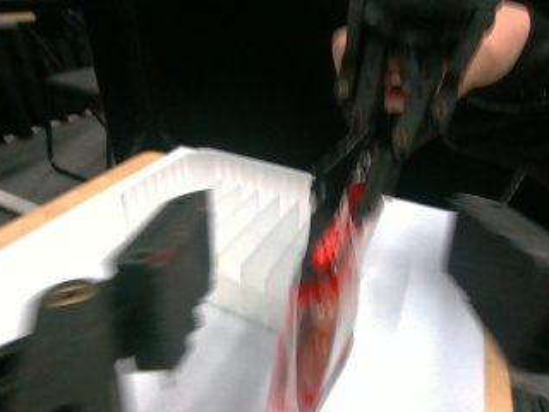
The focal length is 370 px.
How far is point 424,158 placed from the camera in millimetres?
605

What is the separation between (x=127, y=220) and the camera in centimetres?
37.4

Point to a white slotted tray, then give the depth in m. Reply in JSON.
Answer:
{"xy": [225, 210], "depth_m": 0.418}

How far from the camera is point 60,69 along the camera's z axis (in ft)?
7.604

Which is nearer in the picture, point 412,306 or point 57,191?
point 412,306

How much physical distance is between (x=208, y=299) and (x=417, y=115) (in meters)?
0.265

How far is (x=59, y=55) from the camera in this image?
7.603ft

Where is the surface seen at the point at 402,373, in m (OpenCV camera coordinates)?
(0.108, 0.141, 0.306)

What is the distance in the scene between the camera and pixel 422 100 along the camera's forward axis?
7.02 inches

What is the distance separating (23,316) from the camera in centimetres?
34.9

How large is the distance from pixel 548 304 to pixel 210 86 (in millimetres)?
979

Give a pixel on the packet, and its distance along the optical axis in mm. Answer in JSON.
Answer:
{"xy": [323, 316], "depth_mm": 142}

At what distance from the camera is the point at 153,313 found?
0.071 metres

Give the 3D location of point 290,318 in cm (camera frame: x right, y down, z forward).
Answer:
(0.6, 4.3, 14.1)

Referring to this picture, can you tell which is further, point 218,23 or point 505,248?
point 218,23

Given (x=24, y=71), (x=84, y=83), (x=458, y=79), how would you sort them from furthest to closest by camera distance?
(x=24, y=71), (x=84, y=83), (x=458, y=79)

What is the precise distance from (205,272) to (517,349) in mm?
68

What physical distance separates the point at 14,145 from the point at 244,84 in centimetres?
188.7

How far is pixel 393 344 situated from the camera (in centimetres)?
33.1
